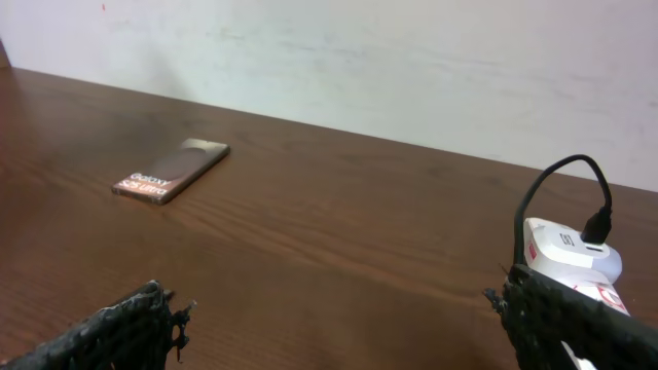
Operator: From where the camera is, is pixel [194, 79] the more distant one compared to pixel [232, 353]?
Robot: yes
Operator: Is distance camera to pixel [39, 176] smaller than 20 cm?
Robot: no
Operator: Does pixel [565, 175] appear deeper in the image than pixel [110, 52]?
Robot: no
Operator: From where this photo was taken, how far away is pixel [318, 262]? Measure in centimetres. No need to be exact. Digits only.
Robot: 34
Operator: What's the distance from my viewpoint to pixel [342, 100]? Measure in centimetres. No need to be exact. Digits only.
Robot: 61
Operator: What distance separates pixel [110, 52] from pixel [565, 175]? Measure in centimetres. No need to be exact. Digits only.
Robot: 92
